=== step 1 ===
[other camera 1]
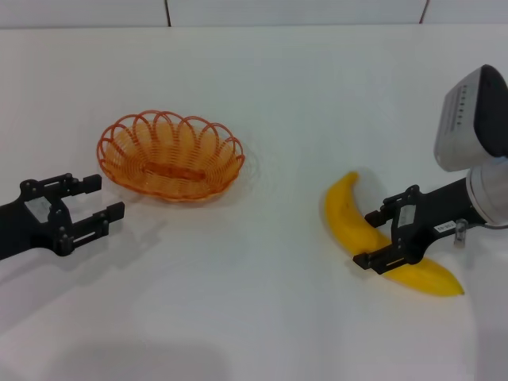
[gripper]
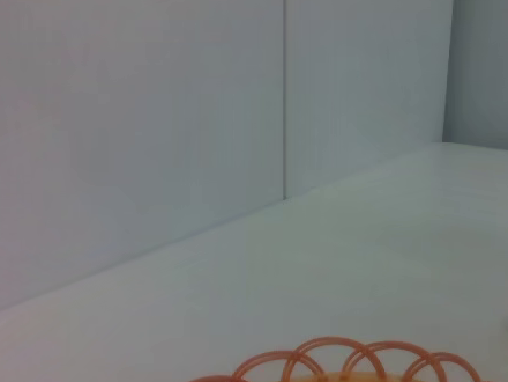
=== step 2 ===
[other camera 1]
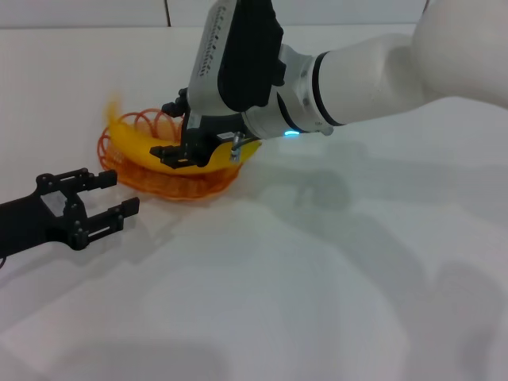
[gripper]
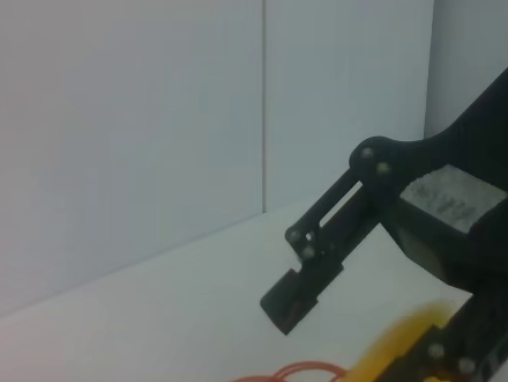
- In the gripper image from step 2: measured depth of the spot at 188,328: 46.9 cm
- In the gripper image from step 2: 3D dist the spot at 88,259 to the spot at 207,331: 12.3 cm
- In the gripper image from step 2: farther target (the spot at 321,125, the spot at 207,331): the spot at 321,125
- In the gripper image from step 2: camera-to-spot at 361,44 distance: 77.0 cm
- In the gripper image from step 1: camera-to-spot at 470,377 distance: 39.2 cm
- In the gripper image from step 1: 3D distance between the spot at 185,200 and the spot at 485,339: 27.4 cm
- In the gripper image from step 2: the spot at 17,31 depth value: 44.9 cm
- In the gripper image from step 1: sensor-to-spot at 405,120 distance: 86.7 cm
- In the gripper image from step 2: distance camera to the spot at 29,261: 49.3 cm
